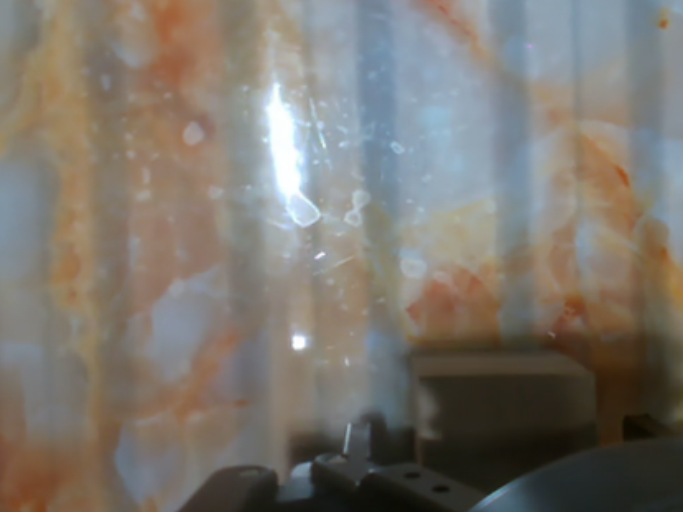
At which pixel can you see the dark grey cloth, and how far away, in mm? Not in the image
Point to the block. (502, 402)
